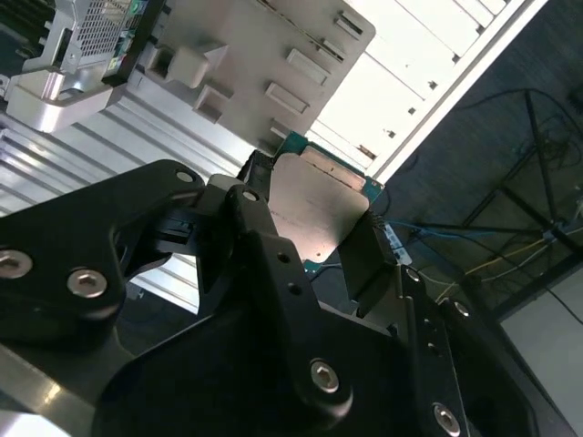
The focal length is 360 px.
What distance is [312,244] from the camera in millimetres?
159

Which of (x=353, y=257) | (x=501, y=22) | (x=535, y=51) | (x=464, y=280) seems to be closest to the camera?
(x=353, y=257)

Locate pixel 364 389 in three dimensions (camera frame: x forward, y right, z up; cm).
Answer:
(7.2, 1.5, -3.5)

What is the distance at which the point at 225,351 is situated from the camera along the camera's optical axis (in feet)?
0.22

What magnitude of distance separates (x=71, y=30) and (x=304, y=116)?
27.1 centimetres

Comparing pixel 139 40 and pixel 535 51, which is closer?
pixel 139 40

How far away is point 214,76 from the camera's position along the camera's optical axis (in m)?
0.46

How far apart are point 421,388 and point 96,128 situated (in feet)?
1.78

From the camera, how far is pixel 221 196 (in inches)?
4.57

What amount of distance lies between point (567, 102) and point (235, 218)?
5.192ft

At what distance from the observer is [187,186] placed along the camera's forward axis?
103mm

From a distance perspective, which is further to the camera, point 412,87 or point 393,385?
point 412,87

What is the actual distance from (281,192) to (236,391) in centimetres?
9.3

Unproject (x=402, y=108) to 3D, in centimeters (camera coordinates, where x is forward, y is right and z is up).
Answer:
(48.1, 15.0, 14.3)

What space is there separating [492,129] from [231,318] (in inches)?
58.12

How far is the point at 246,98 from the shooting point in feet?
1.54

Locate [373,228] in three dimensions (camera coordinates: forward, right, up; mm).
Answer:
(144, 33, -5)

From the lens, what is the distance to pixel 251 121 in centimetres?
48.4

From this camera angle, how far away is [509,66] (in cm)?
120.6

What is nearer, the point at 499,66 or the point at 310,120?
the point at 310,120

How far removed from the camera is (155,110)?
48.5cm

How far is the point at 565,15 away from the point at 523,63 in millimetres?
167

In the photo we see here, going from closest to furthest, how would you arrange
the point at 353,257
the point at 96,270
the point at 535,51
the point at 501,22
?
1. the point at 96,270
2. the point at 353,257
3. the point at 501,22
4. the point at 535,51
